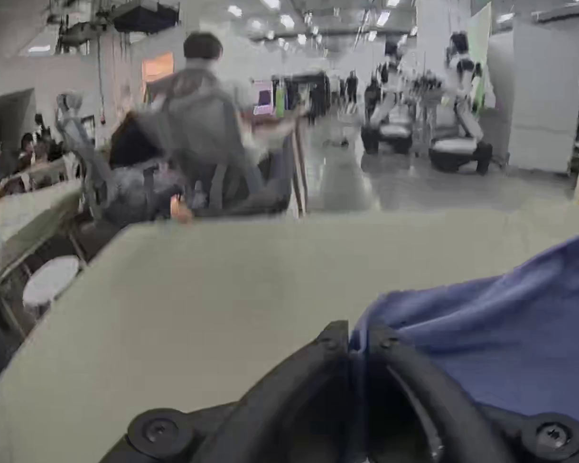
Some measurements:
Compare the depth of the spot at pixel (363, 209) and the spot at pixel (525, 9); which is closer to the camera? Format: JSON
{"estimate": "spot at pixel (363, 209)"}
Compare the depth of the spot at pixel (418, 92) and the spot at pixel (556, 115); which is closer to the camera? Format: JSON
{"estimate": "spot at pixel (556, 115)"}
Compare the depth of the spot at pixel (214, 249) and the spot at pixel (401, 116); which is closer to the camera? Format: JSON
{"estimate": "spot at pixel (214, 249)"}
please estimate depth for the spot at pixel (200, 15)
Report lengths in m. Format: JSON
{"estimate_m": 5.56}
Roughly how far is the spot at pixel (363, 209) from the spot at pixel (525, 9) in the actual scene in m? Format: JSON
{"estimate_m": 8.04}
